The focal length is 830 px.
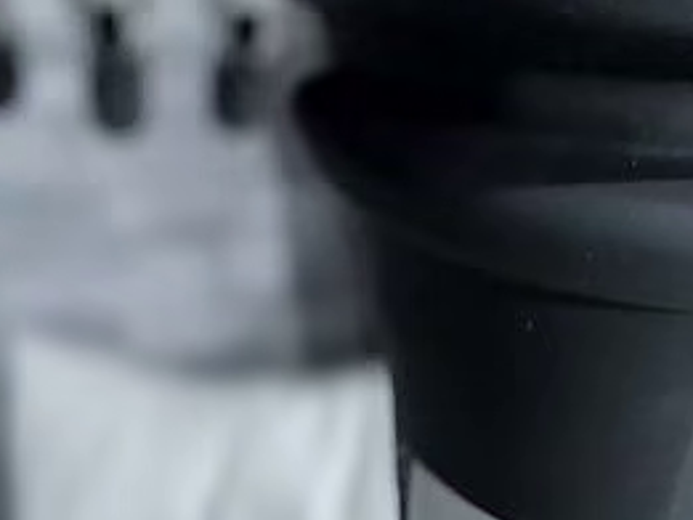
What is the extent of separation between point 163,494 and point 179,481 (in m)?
0.014

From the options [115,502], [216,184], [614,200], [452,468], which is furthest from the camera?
[216,184]

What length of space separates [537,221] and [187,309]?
0.565 meters

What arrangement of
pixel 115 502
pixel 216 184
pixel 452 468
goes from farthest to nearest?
pixel 216 184
pixel 115 502
pixel 452 468

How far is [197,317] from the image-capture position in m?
0.634

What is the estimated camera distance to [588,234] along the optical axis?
0.083 m

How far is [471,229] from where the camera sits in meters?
0.087

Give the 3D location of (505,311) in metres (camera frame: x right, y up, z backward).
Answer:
(0.017, -0.006, -0.092)

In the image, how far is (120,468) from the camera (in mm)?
495

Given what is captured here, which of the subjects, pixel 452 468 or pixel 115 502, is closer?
pixel 452 468

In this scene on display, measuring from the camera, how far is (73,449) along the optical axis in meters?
0.512

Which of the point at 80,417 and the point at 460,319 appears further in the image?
the point at 80,417

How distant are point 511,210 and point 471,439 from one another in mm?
31

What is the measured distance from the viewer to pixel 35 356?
1.801 ft

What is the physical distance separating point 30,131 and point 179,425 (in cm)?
25.2

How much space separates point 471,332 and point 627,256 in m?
0.020

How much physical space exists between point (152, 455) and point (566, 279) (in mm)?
441

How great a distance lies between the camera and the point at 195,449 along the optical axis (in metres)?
0.480

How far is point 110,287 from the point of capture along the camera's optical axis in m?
0.598

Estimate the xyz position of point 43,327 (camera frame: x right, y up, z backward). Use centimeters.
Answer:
(-21.4, -4.8, -56.3)

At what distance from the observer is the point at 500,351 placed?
95mm

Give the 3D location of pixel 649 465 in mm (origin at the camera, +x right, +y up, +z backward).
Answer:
(32, -22, -95)

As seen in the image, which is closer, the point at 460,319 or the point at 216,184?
the point at 460,319
